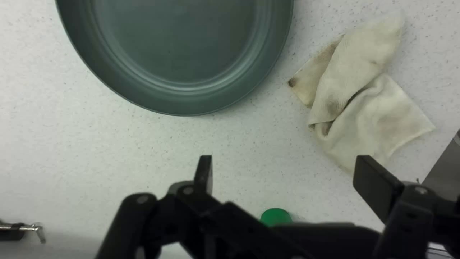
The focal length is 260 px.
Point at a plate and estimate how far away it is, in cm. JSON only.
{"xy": [180, 47], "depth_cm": 32.6}
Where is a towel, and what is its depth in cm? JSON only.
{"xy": [354, 71], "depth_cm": 32.6}
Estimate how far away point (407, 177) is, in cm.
40.8
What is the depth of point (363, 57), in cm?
31.8
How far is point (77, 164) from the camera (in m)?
0.425
